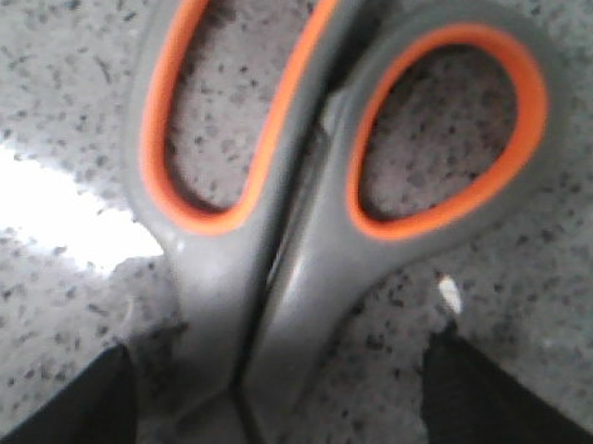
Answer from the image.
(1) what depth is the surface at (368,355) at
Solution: Somewhere near 5.1in.
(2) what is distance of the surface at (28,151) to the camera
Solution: Somewhere near 4.8in.
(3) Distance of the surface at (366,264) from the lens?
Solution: Maybe 4.6in.
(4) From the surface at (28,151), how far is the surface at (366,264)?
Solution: Somewhere around 2.8in.
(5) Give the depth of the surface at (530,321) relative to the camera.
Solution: The camera is 5.2in from the surface at (530,321).
